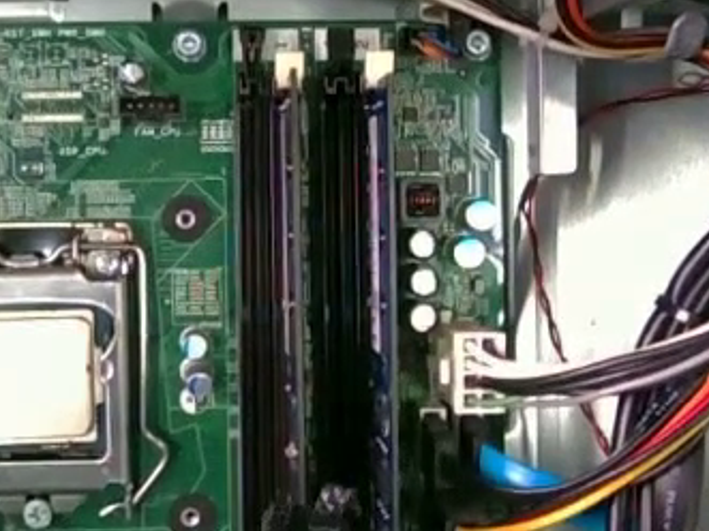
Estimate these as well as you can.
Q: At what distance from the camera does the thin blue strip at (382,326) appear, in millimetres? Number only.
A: 197
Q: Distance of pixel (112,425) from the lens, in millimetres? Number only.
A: 205
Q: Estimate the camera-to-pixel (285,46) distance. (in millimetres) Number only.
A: 208
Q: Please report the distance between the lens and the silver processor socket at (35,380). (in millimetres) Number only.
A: 201
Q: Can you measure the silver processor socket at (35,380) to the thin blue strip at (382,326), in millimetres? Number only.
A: 85
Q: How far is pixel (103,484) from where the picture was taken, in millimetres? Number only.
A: 206
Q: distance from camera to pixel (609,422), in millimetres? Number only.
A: 230
